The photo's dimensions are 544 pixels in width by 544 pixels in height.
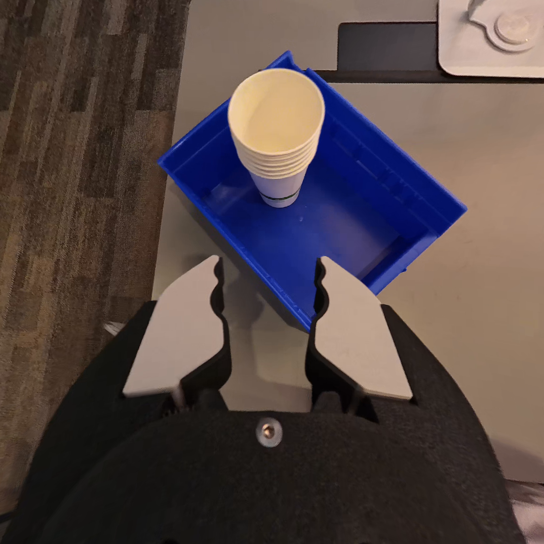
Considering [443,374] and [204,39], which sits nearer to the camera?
[443,374]

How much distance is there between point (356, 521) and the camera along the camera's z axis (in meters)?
0.04

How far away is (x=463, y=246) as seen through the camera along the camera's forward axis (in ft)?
1.10

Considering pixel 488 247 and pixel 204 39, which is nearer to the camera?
pixel 488 247

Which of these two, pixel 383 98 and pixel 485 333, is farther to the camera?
pixel 383 98

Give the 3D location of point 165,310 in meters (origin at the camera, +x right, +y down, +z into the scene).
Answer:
(-0.040, 0.015, 0.086)

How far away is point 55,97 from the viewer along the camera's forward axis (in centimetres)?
127.5

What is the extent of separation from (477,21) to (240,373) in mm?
677

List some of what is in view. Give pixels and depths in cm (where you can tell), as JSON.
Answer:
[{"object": "grey desk", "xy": [441, 176]}, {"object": "blue bin", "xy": [294, 250], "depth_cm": 34.6}]

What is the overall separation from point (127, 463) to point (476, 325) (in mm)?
421

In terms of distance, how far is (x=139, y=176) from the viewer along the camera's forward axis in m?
1.18

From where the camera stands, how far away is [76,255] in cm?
113.7

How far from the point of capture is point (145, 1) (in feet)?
4.36

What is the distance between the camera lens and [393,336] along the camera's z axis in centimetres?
7.8

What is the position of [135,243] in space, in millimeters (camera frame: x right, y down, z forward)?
(-677, -139, 1128)

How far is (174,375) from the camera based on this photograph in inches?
2.52

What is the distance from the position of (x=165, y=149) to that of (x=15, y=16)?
1.36m

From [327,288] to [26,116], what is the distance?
2.02 metres
